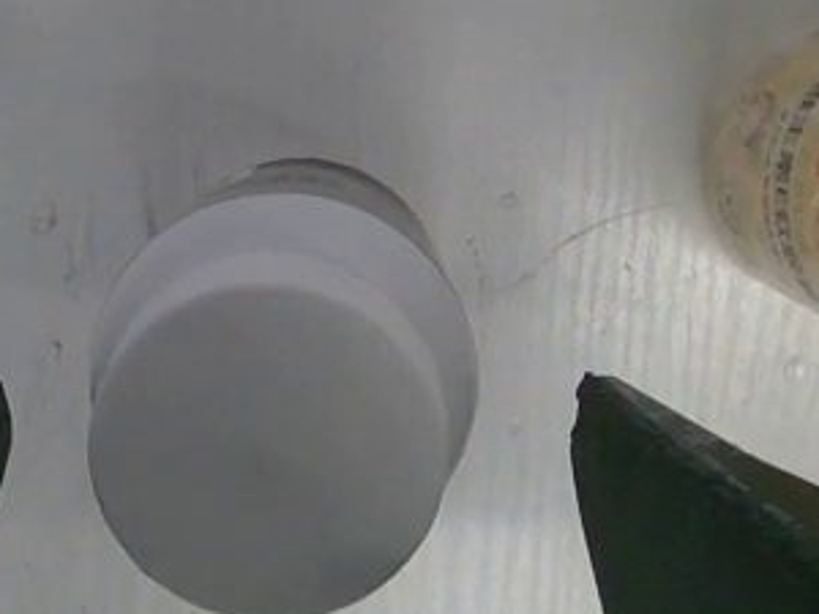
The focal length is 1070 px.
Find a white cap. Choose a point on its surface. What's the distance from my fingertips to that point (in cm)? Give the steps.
Where the fingertips would meet: at (280, 397), depth ≈ 14.9 cm
White cap: at (279, 421), depth ≈ 11.3 cm
Ahead = object depth - fingertip depth = 11.3 - 14.9 = -3.6 cm
Right of the fingertips ≈ 0.0 cm
Down from the fingertips ≈ -0.2 cm
Distance = sqrt(ahead^2 + right^2 + down^2) = sqrt((-3.6)^2 + 0.0^2 + (-0.2)^2) = 3.6 cm
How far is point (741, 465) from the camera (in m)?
0.10
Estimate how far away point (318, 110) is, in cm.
19.4
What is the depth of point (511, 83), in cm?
19.1
